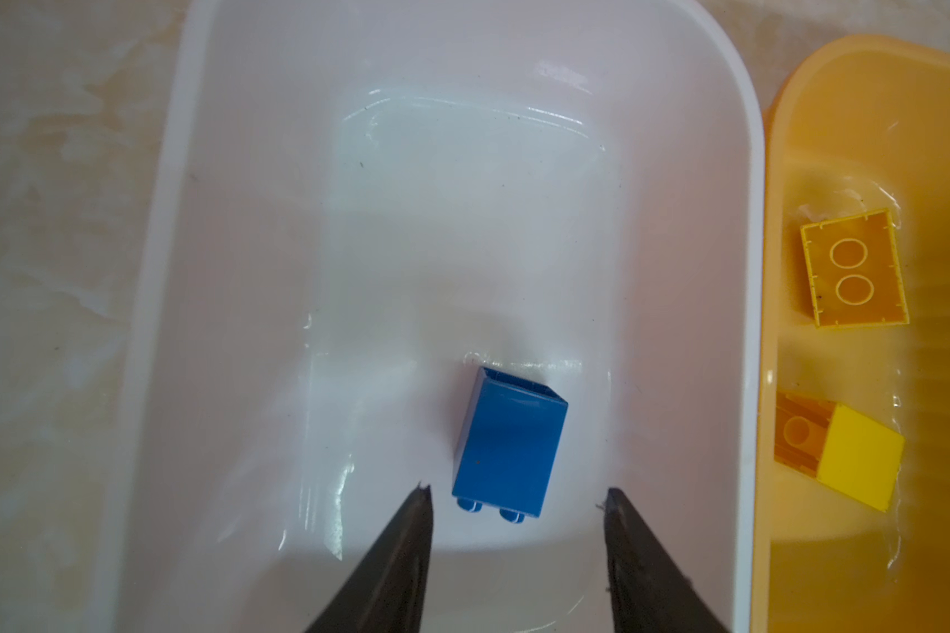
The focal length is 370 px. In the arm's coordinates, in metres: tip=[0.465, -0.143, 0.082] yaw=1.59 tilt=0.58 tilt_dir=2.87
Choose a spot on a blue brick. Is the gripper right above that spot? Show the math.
Blue brick: pixel (509, 441)
Spot straight below the gripper: (496, 461)
Error right in the image ≈ 0.005 m
Error up in the image ≈ 0.006 m
Image right, in the arm's axes = (cos(yaw), sin(yaw)) = (cos(1.59), sin(1.59)) = (-0.019, 1.000)
Image up, in the arm's axes = (-sin(yaw), cos(yaw)) = (-1.000, -0.019)
Move = error right × image right + error up × image up = 0.005 × (-0.019, 1.000) + 0.006 × (-1.000, -0.019) = (-0.006, 0.005) m
Goal = tip + move = (0.465, -0.143) + (-0.006, 0.005) = (0.459, -0.138) m
Distance to move = √((-0.006)² + 0.005²) = 0.008 m
Lined up (within 0.02 m)? 0.008 < 0.02, so yes
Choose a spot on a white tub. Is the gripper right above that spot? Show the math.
White tub: pixel (252, 256)
Spot straight below the gripper: (496, 461)
Error right in the image ≈ -0.077 m
Error up in the image ≈ 0.063 m
Image right, in the arm's axes = (cos(yaw), sin(yaw)) = (cos(1.59), sin(1.59)) = (-0.019, 1.000)
Image up, in the arm's axes = (-sin(yaw), cos(yaw)) = (-1.000, -0.019)
Move = error right × image right + error up × image up = -0.077 × (-0.019, 1.000) + 0.063 × (-1.000, -0.019) = (-0.062, -0.078) m
Goal = tip + move = (0.465, -0.143) + (-0.062, -0.078) = (0.403, -0.221) m
Distance to move = √((-0.062)² + (-0.078)²) = 0.100 m
Lined up (within 0.02 m)? 0.100 ≥ 0.02, so no
